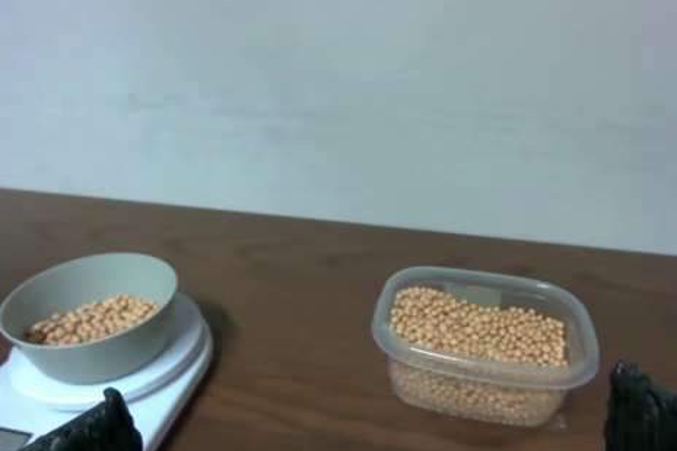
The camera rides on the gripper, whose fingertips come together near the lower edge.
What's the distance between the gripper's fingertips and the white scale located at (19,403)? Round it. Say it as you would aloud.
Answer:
Thirty-five centimetres.
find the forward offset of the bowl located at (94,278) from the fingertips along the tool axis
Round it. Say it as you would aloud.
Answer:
Twenty-eight centimetres.
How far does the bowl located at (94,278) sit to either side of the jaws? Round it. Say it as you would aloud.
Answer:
Left: twenty-two centimetres.
